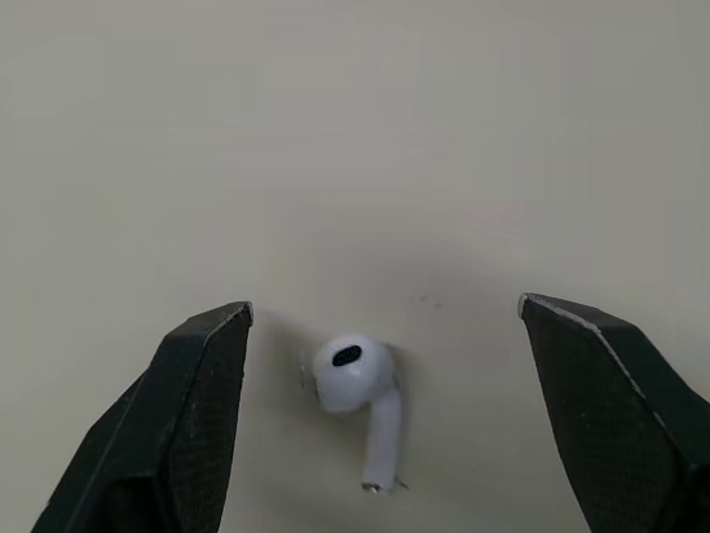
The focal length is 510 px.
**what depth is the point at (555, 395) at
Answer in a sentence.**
Measured from the camera, the point at (555, 395) is 0.09 metres away.

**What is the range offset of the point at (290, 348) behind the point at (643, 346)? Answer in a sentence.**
Depth-wise, the point at (290, 348) exceeds the point at (643, 346) by 0.04 metres.

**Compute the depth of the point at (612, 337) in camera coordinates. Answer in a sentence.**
The z-distance from the camera to the point at (612, 337) is 0.07 metres.

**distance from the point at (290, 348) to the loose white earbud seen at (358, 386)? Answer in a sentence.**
The direct distance between the point at (290, 348) and the loose white earbud seen at (358, 386) works out to 0.02 metres.

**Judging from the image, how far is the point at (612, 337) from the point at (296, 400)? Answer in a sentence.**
Taking depth into account, the point at (612, 337) and the point at (296, 400) are 0.06 metres apart.

